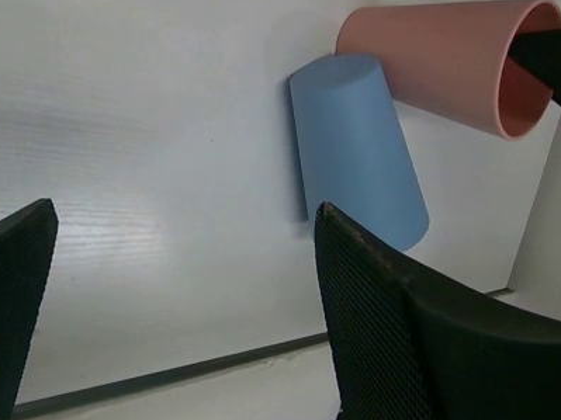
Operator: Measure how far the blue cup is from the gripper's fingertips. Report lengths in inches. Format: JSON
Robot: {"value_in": 9.2}
